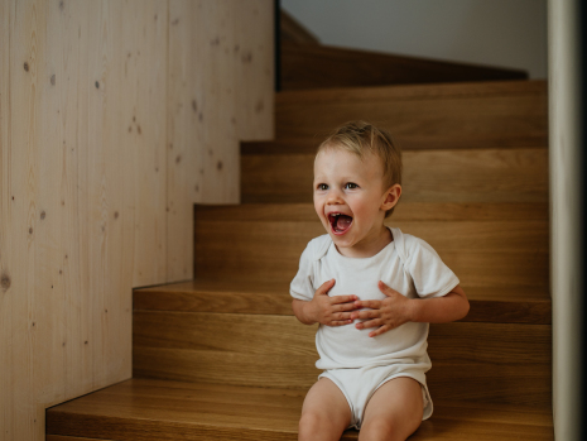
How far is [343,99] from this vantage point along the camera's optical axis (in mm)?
2377

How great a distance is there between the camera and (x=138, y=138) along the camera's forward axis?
5.11 feet

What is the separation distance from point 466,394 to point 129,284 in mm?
832

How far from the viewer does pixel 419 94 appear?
231 cm

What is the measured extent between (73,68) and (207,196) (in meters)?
0.72

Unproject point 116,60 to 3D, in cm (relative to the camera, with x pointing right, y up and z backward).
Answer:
(-42, 38, -147)

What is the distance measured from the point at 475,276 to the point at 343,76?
1.65 meters

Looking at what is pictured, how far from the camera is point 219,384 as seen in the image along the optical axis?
1.43 meters

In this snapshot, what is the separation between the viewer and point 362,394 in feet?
3.58

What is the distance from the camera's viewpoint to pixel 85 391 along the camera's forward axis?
136 cm

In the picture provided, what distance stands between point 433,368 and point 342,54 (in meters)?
2.01

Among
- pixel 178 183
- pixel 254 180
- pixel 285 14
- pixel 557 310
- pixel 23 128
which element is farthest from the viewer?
pixel 285 14

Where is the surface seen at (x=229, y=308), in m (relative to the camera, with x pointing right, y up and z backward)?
(-0.15, -0.21, -1.44)

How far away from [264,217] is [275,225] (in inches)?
2.0

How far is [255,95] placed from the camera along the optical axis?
7.73 ft

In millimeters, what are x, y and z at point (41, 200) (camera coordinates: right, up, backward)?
(-504, 40, -1231)

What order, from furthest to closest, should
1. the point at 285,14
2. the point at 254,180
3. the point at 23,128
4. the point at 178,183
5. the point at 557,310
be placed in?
the point at 285,14
the point at 254,180
the point at 178,183
the point at 23,128
the point at 557,310

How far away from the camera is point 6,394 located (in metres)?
1.17

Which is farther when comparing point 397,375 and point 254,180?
point 254,180

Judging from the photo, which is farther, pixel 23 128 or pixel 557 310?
pixel 23 128

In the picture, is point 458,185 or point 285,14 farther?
point 285,14

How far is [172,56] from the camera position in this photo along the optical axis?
5.68 ft

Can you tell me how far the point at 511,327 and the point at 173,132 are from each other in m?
1.04
